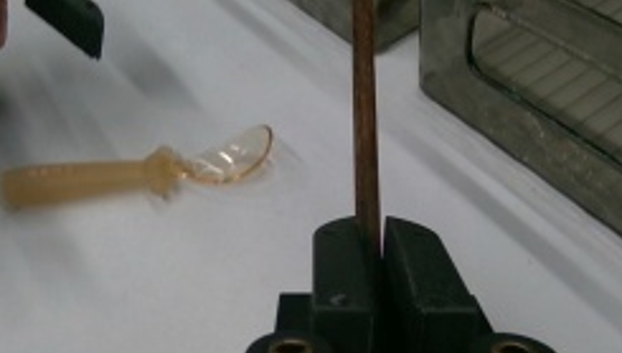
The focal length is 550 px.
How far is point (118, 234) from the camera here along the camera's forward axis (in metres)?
0.238

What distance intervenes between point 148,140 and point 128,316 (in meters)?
0.097

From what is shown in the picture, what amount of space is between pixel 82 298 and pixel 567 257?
188 mm

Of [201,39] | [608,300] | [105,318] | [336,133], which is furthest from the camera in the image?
[201,39]

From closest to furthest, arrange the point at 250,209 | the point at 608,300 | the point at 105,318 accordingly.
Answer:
the point at 608,300 < the point at 105,318 < the point at 250,209

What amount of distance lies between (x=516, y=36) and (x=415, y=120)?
0.249ft

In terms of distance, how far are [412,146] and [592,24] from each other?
9.4 cm

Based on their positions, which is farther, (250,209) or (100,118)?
(100,118)

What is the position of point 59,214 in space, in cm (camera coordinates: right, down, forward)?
(-11.4, 1.8, 25.1)

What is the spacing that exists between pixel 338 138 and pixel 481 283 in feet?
0.312

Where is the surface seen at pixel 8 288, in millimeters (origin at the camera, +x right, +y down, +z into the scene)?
(-126, 47, 227)

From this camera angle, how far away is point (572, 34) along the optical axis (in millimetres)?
175

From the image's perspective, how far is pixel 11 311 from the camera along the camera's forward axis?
220 mm

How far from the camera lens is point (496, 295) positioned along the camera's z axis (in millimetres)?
193

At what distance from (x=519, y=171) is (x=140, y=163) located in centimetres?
16.4

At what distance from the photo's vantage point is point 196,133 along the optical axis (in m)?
0.274

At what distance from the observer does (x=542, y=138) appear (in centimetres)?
21.1

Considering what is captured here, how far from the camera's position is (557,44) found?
0.184m

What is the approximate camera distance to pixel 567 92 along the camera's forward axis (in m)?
0.252

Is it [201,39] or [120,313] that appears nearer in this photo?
[120,313]

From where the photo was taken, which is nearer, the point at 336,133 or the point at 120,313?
the point at 120,313

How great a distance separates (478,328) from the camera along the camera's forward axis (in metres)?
0.071

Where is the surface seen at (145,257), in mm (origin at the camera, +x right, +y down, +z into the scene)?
(-68, 34, 228)
